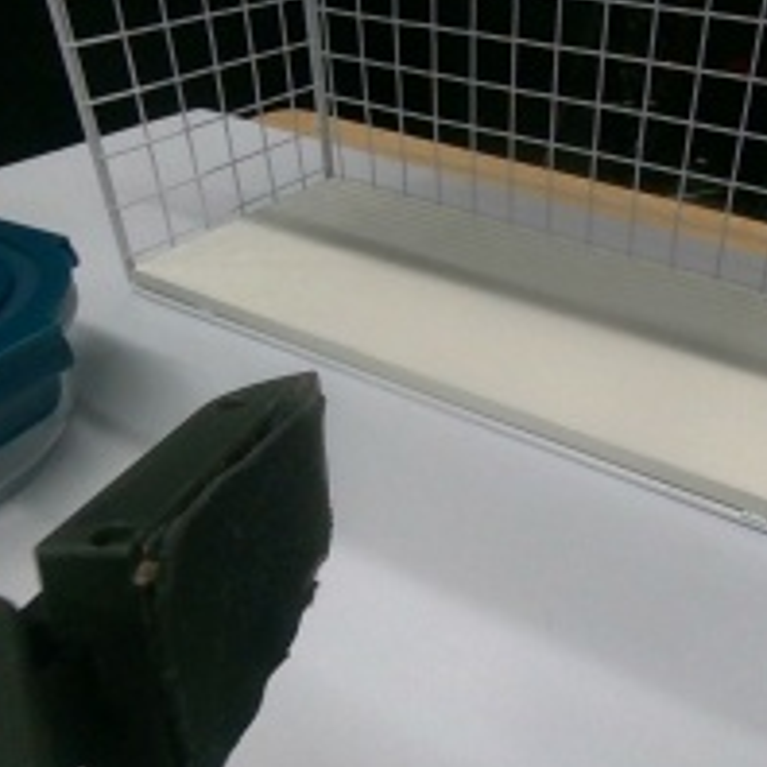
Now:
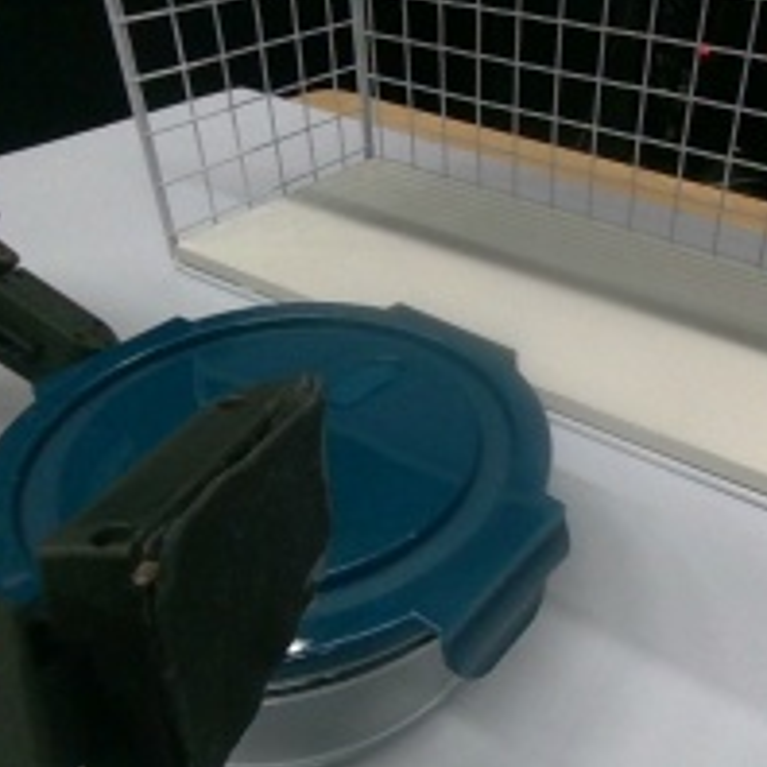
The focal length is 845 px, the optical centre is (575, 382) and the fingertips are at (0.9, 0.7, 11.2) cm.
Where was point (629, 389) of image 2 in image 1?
[587, 402]
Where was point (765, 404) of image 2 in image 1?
[721, 414]
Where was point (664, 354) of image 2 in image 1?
[622, 367]
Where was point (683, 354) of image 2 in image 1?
[641, 366]
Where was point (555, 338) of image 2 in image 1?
[516, 354]
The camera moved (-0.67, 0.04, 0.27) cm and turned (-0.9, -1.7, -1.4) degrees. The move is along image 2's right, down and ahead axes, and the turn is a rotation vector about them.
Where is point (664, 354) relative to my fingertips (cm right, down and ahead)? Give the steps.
Match in image 1: (622, 367)
Lens distortion: small
Without the rotation = (622, 367) rotated by (0.9, 1.7, 1.4) degrees = (648, 355)
Parallax in x = 648 - 664 = -16 px
Pixels from centre = 648 - 575 = 73 px
Depth = (focal length * move right - pixels from centre * move ahead) / parallax = (845 * (-0.67) - 73 * 0.27) / (-16) = (-566.15 - 19.71) / (-16) = -585.86 / (-16) = 36.6 cm
Right of the camera = (x - centre x) * depth / focal length = (664 - 575) * 36.6 / 845 = 3.9 cm
Down from the camera = (y - centre y) * depth / focal length = (354 - 382) * 36.6 / 845 = -1.2 cm
Offset = (right, down, depth) - fingertips = (3.9, -1.2, 36.6) - (0.9, 0.7, 11.2) = (3.0, -1.9, 25.4) cm
Between the fingers? no
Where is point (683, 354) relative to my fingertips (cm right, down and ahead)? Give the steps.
Match in image 1: (641, 366)
Lens distortion: small
Without the rotation = (641, 366) rotated by (0.9, 1.7, 1.4) degrees = (667, 355)
Parallax in x = 667 - 683 = -16 px
Pixels from centre = 667 - 575 = 92 px
Depth = (focal length * move right - pixels from centre * move ahead) / parallax = (845 * (-0.67) - 92 * 0.27) / (-16) = (-566.15 - 24.84) / (-16) = -590.99 / (-16) = 36.9 cm
Right of the camera = (x - centre x) * depth / focal length = (683 - 575) * 36.9 / 845 = 4.7 cm
Down from the camera = (y - centre y) * depth / focal length = (354 - 382) * 36.9 / 845 = -1.2 cm
Offset = (right, down, depth) - fingertips = (4.7, -1.2, 36.9) - (0.9, 0.7, 11.2) = (3.8, -1.9, 25.7) cm
Between the fingers? no
